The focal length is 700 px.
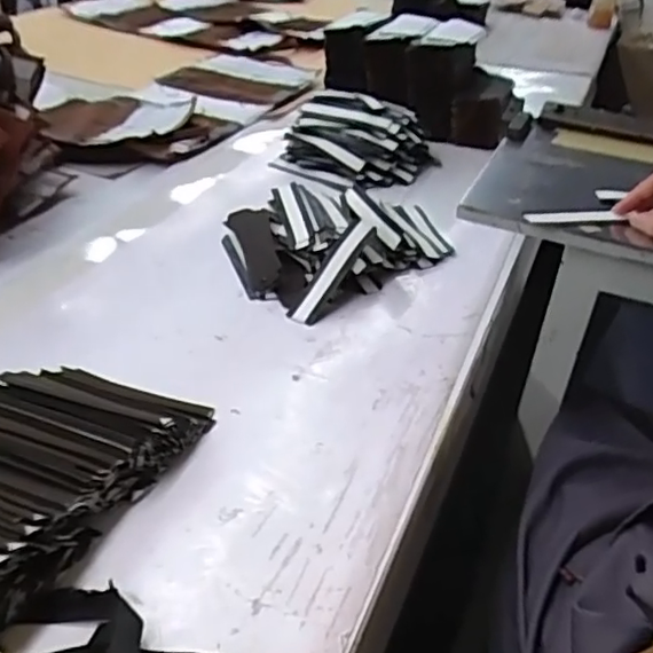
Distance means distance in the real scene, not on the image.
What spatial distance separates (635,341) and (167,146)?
0.73 m

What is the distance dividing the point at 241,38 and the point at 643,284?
114.1cm

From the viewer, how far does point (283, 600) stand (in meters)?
0.42

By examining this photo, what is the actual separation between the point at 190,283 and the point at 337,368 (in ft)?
0.67

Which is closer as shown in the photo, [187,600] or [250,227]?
[187,600]

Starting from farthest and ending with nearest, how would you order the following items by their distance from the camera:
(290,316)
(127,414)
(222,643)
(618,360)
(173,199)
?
(618,360)
(173,199)
(290,316)
(127,414)
(222,643)

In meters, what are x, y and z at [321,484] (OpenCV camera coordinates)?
(-0.004, 0.116, 0.507)

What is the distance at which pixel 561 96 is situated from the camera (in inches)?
56.60

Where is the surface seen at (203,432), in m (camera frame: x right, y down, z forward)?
(-0.097, 0.084, 0.547)

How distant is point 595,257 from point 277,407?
0.30m

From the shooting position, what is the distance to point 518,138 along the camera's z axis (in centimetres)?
76.5

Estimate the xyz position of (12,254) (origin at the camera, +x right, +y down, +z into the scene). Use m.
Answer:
(-0.344, -0.078, 0.761)

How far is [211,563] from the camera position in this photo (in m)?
0.45

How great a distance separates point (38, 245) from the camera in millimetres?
785

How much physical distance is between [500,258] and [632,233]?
0.21 metres

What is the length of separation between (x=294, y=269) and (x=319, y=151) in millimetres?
322

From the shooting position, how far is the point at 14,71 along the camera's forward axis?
83.0cm

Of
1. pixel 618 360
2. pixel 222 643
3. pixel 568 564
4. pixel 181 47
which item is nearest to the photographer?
pixel 222 643

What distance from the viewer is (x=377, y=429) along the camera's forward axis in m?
0.56

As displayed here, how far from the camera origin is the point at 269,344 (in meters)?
0.65

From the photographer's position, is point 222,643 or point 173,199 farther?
point 173,199

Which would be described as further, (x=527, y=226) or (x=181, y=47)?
(x=181, y=47)

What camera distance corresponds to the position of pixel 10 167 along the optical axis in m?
0.73
